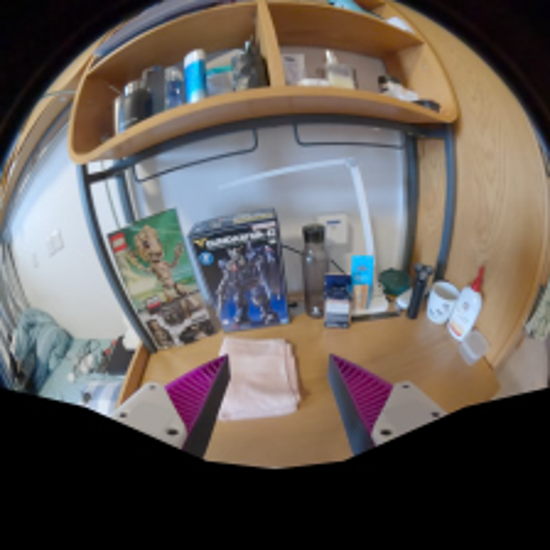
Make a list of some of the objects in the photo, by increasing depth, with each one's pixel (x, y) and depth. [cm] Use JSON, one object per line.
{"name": "pink folded cloth", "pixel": [263, 379], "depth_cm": 40.3}
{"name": "white mug", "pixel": [443, 298], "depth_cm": 44.0}
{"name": "black cylindrical flashlight", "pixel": [423, 271], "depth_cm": 44.7}
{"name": "blue model kit box", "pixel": [239, 259], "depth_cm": 47.2}
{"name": "dark transparent water bottle", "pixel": [315, 261], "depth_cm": 52.0}
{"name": "white desk lamp", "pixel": [379, 303], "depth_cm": 57.8}

